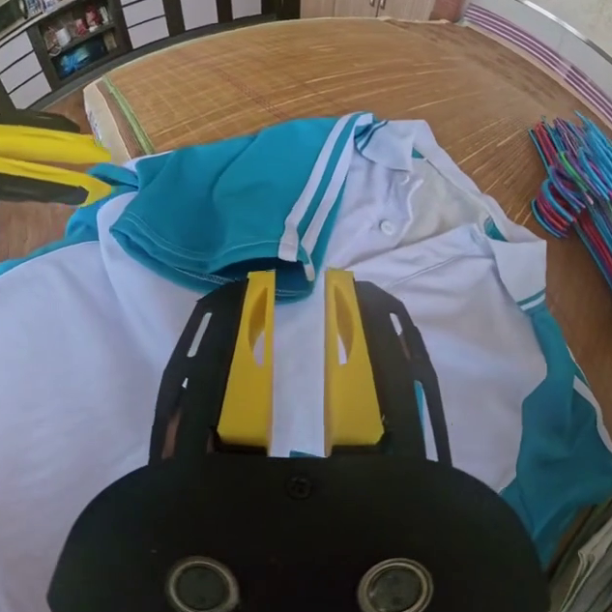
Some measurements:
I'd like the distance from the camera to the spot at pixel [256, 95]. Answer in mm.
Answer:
380 millimetres.
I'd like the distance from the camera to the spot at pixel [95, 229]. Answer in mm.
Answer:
257 millimetres.
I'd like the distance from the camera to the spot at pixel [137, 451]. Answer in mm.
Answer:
189 millimetres.
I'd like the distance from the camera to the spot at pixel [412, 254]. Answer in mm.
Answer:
262 millimetres.
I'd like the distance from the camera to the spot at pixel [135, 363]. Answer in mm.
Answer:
214 millimetres.
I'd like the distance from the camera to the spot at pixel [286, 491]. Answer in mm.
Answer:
48 millimetres.
